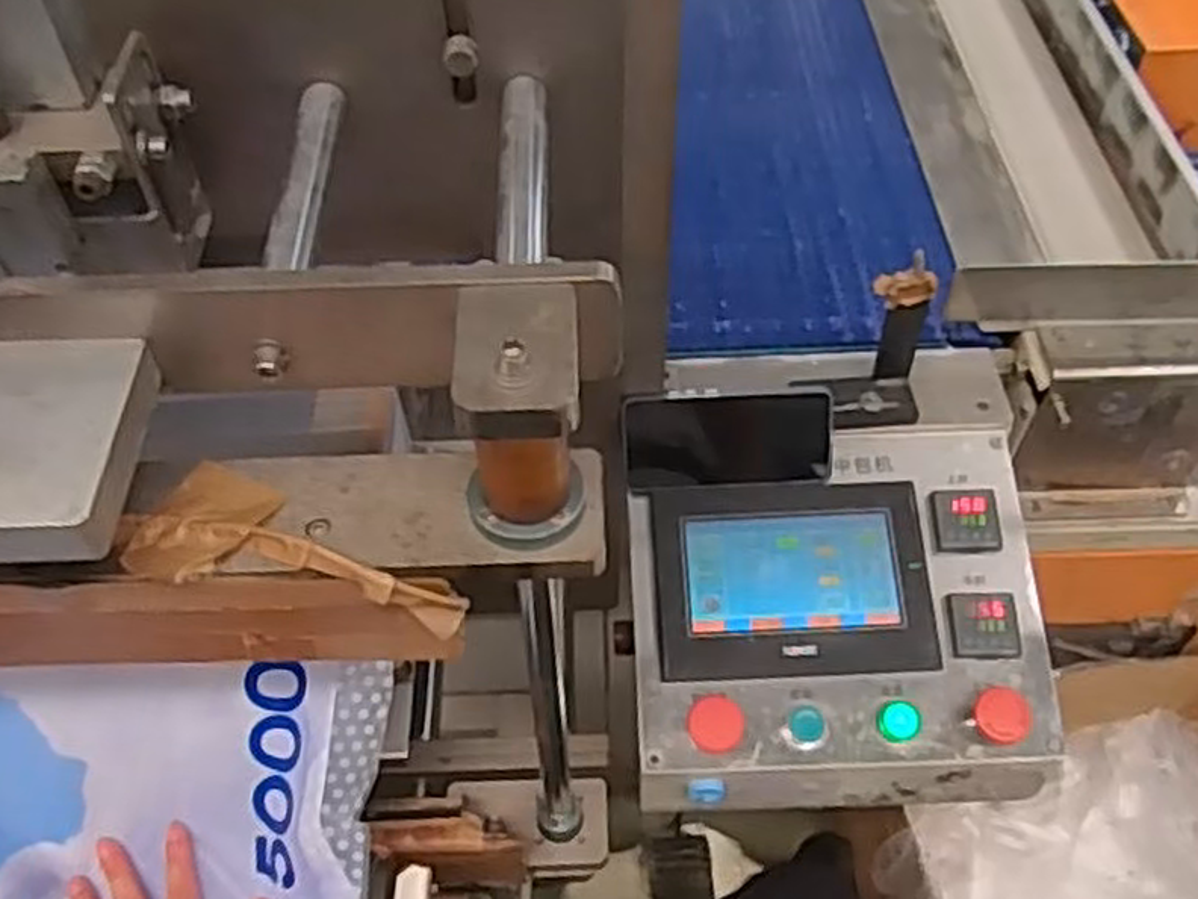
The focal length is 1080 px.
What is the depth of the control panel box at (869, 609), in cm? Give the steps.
Opposite edges: (841, 355), (841, 806)
Physical size: about 34.8 cm
Apparent size = 806 - 355 = 451 px
Depth = focal length * physical size / apparent size = 1080 * 34.8 / 451 = 83.3 cm
